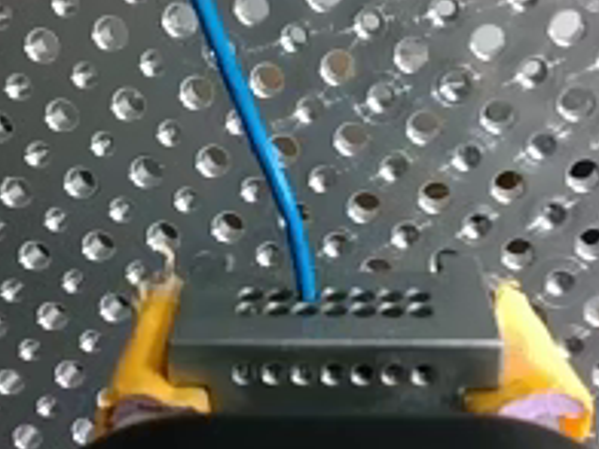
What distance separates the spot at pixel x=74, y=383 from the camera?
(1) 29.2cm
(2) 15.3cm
1

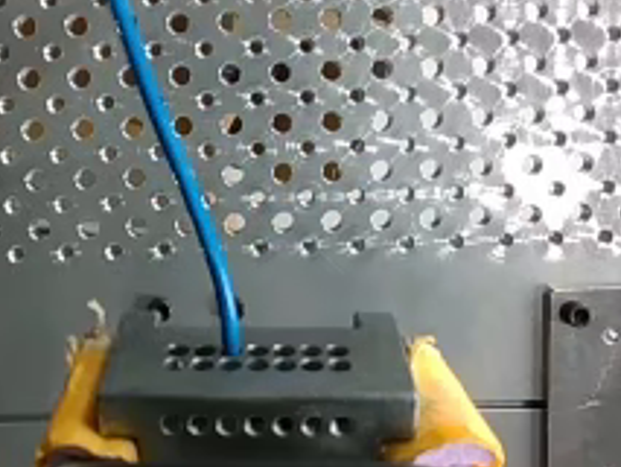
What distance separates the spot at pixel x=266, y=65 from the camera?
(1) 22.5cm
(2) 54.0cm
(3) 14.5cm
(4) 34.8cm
4

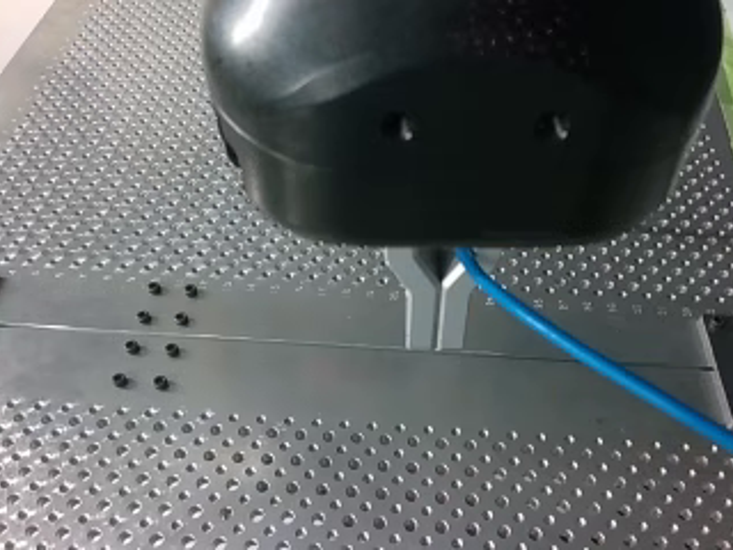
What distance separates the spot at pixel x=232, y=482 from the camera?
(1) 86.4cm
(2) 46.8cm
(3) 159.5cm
2

